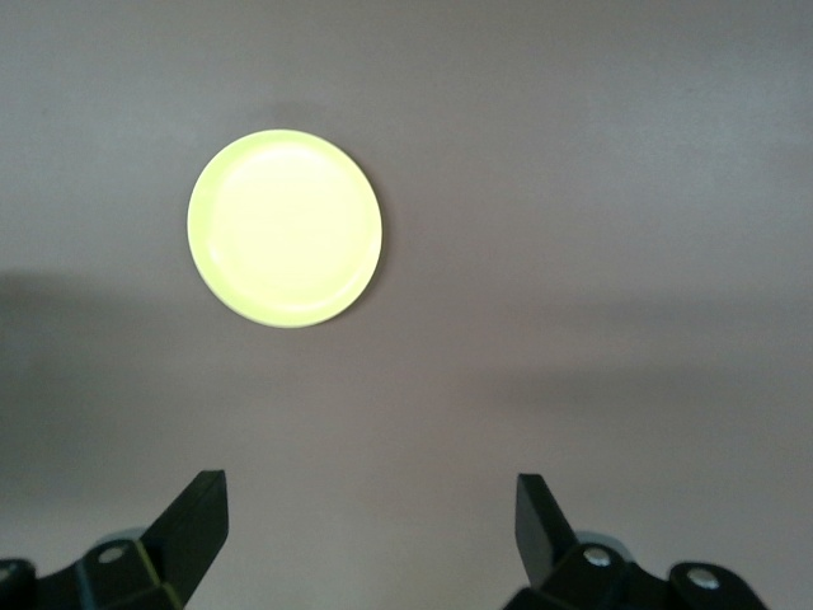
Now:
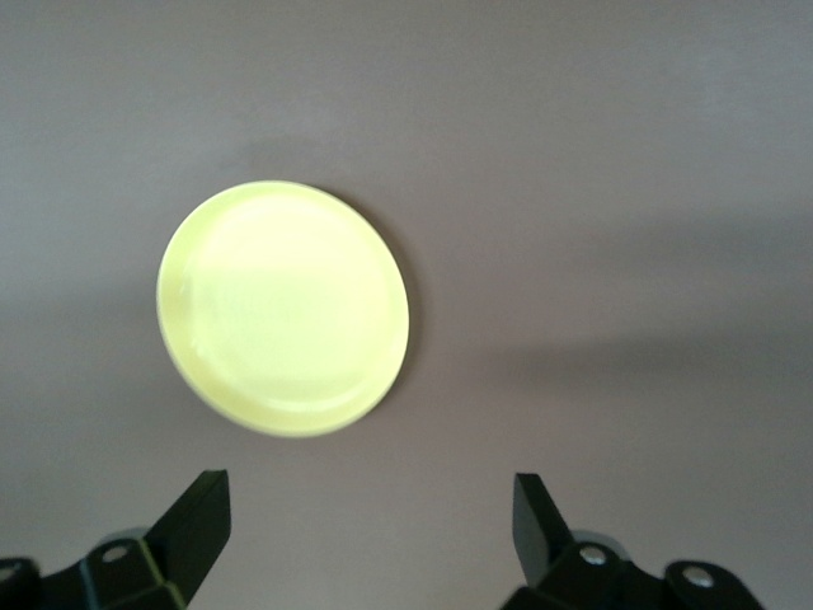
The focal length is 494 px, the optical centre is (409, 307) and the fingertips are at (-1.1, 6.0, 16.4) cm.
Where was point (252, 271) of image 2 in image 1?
[267, 199]
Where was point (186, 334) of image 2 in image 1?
[204, 244]
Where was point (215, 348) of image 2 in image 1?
[227, 258]
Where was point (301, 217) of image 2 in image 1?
[314, 163]
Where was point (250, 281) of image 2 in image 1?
[264, 207]
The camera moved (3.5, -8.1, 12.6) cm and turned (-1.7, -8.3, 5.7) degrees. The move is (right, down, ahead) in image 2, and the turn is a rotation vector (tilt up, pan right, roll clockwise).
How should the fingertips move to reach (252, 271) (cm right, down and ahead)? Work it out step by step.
Match in image 1: (267, 199)
Lens distortion: small
Corrected for the turn = (267, 199) rotated by (1.7, 8.3, -5.7) degrees = (331, 198)
Disparity in x = 331 − 252 = 79 px
Pixels from centre = 331 − 409 = -78 px
Depth = (focal length × move right − pixels from centre × move ahead) / disparity = (494 × 3.5 − (-78) × 12.6) / 79 = (1729 − (-982.8)) / 79 = 2711.8 / 79 = 34.3 cm
Right of the camera = (x − centre x) × depth / focal length = (252 − 409) × 34.3 / 494 = -10.9 cm
Down from the camera = (y − centre y) × depth / focal length = (271 − 307) × 34.3 / 494 = -2.5 cm
Offset = (right, down, depth) − fingertips = (-10.9, -2.5, 34.3) − (-1.1, 6.0, 16.4) = (-9.8, -8.5, 17.9) cm
Is that point where the fingertips would close? no
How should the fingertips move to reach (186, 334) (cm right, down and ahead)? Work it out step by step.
Match in image 1: (204, 244)
Lens distortion: small
Corrected for the turn = (204, 244) rotated by (1.7, 8.3, -5.7) degrees = (277, 249)
Disparity in x = 277 − 186 = 91 px
Pixels from centre = 277 − 409 = -132 px
Depth = (focal length × move right − pixels from centre × move ahead) / disparity = (494 × 3.5 − (-132) × 12.6) / 91 = (1729 − (-1663.2)) / 91 = 3392.2 / 91 = 37.3 cm
Right of the camera ≈ -17.0 cm
Down from the camera ≈ 2.1 cm
Offset = (right, down, depth) − fingertips = (-17.0, 2.1, 37.3) − (-1.1, 6.0, 16.4) = (-15.9, -3.9, 20.9) cm
Is that point where the fingertips would close? no
